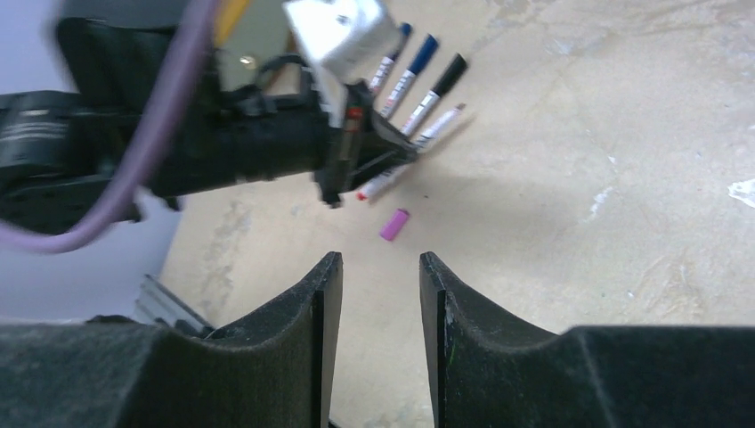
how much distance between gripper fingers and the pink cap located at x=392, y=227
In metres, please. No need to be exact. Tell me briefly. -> Approximately 0.20 metres.
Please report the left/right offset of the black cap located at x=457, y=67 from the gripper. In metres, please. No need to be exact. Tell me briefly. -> Best guess: 0.07 metres to the right.
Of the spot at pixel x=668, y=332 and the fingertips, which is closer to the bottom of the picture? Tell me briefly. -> The spot at pixel x=668, y=332 is nearer the bottom of the picture than the fingertips.
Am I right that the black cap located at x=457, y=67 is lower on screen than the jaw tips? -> No.
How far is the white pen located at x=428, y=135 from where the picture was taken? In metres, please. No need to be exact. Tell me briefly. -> Close to 0.36 metres.
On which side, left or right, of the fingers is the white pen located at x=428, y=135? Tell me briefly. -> Looks like right.
